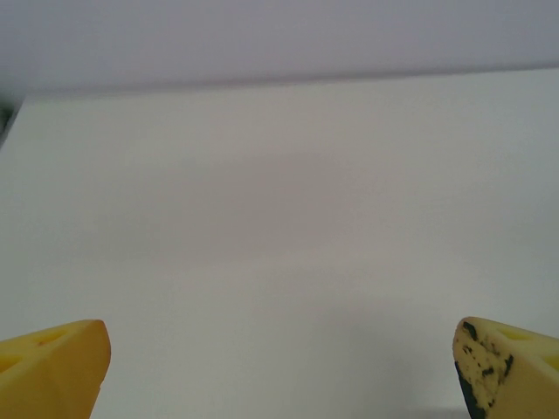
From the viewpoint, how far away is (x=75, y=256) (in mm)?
372

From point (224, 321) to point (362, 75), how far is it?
39.3 cm

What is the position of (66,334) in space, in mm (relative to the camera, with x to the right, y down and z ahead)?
(-50, 30, 81)

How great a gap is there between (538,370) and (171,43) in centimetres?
51.0

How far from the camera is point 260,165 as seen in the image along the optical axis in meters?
0.420

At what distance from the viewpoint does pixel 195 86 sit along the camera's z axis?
49.8 centimetres

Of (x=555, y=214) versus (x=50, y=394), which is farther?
(x=555, y=214)

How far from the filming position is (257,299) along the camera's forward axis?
0.338m

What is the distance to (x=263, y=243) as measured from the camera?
0.368m

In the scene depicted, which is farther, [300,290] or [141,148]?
[141,148]

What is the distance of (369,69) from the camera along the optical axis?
1.625ft

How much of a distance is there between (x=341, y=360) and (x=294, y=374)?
0.044m

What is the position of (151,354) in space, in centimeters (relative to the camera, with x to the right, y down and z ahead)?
(-11.7, 13.6, 31.8)

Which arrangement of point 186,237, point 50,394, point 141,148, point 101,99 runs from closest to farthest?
1. point 50,394
2. point 186,237
3. point 141,148
4. point 101,99

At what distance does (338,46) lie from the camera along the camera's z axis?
467 millimetres

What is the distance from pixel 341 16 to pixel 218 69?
0.605 ft

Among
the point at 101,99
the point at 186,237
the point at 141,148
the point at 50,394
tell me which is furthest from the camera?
the point at 101,99

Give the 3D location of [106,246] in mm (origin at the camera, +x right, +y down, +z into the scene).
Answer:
(-187, 41, 376)

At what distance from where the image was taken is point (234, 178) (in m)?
0.412

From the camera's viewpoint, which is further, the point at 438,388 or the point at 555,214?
the point at 555,214

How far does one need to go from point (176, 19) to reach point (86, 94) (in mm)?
185

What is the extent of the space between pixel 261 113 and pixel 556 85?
1.320 ft

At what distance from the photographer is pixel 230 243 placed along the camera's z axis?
1.214 feet
